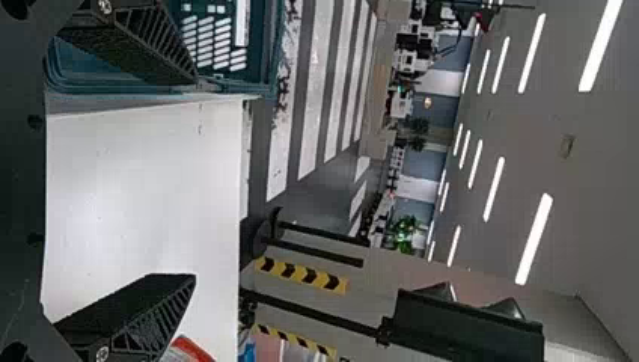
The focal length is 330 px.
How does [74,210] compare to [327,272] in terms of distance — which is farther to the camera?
[327,272]

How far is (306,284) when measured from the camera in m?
2.716

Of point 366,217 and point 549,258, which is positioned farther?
point 366,217

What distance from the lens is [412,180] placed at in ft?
45.926

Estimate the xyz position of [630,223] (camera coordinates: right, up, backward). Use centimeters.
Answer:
(225.1, -32.3, -234.7)

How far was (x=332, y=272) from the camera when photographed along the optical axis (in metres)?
2.766

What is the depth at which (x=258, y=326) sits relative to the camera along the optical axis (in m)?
2.890

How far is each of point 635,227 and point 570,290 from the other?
90.8 centimetres

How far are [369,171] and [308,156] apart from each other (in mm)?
5743

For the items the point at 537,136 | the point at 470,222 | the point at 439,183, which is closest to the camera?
the point at 537,136

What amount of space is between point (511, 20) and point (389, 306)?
7.689m

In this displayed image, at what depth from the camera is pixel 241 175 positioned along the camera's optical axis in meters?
2.279

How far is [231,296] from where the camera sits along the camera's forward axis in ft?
2.582

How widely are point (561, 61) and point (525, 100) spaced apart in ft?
3.824

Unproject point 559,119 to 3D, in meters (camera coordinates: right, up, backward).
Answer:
(2.848, 0.707, -3.840)

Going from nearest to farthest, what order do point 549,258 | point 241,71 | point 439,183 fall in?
1. point 241,71
2. point 549,258
3. point 439,183

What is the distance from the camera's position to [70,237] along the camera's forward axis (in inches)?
14.72

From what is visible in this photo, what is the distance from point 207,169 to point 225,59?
0.228 m

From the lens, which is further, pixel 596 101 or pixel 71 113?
pixel 596 101

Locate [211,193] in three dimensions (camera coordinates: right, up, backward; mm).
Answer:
(-207, -28, -627)

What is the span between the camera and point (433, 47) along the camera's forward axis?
9204mm

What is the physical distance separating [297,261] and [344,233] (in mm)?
4363

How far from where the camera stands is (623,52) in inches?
113.13
